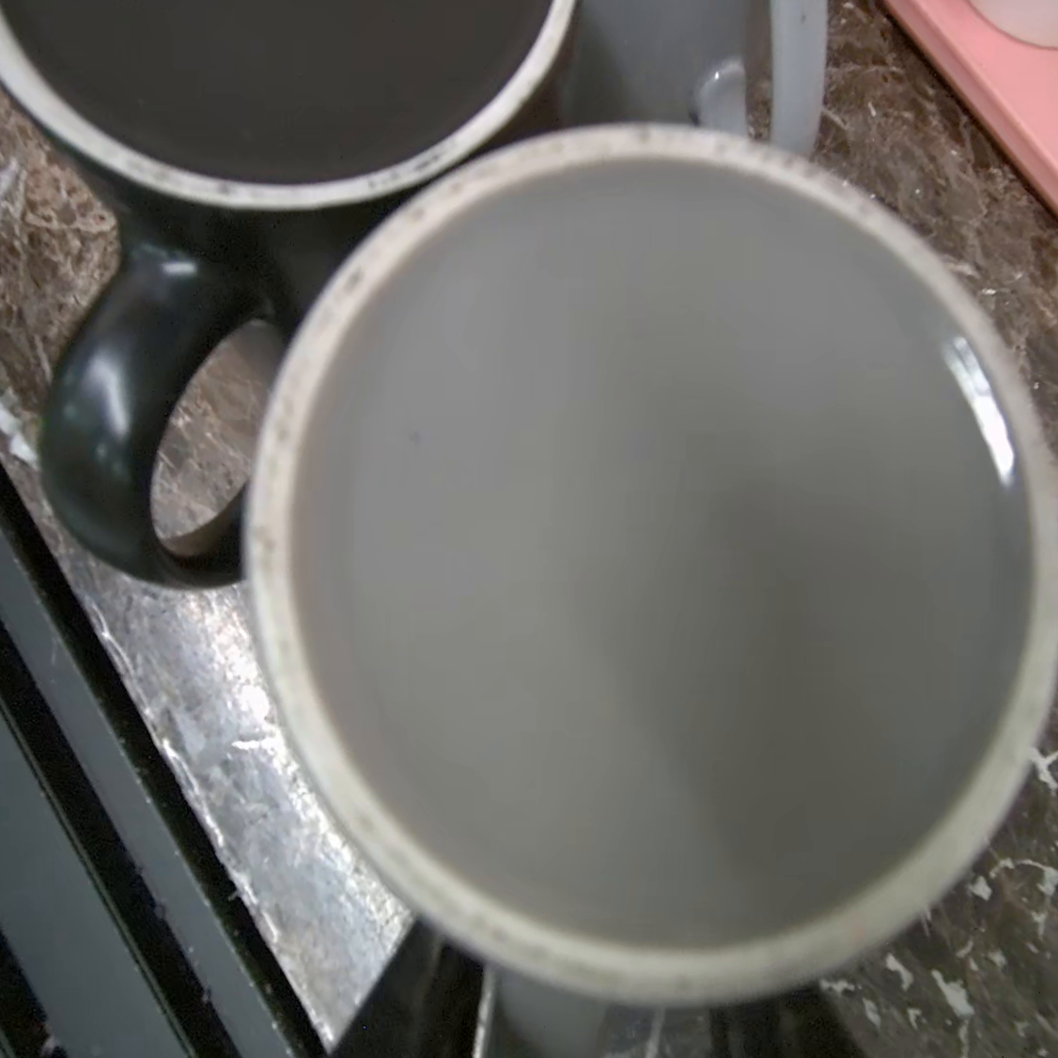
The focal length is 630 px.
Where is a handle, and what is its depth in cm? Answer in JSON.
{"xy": [173, 305], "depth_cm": 8.5}
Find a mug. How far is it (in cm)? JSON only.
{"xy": [248, 110], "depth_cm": 7.9}
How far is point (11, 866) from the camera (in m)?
0.14
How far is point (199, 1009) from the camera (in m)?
0.14
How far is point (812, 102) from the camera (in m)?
0.14
